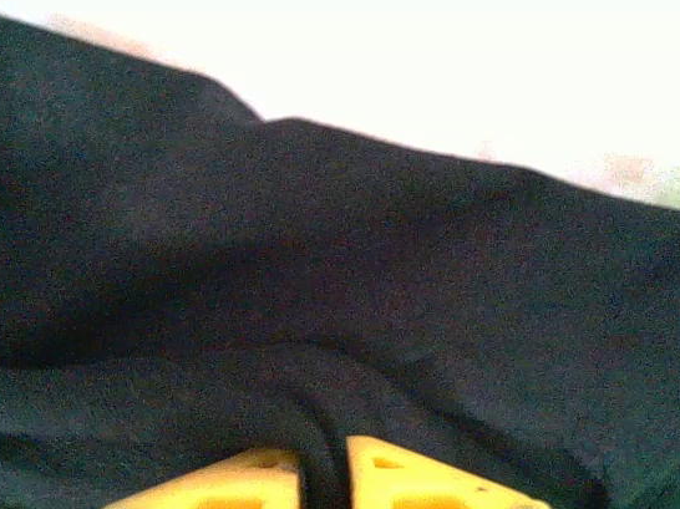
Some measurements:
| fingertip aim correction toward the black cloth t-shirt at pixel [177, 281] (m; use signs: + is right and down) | (-0.032, -0.025) |
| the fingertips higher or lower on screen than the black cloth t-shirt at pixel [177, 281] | lower |
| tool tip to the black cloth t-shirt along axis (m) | 0.026 |
